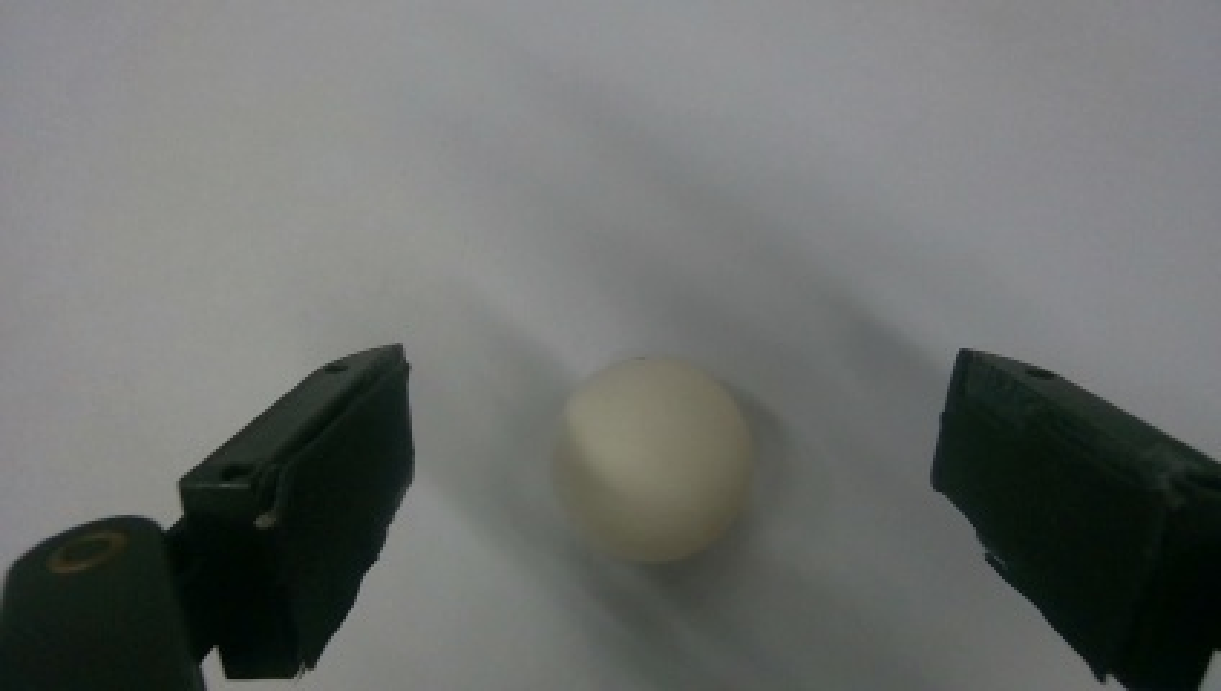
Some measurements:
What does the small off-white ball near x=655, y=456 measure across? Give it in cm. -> 3.9 centimeters
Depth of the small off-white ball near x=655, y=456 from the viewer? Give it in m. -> 0.110 meters
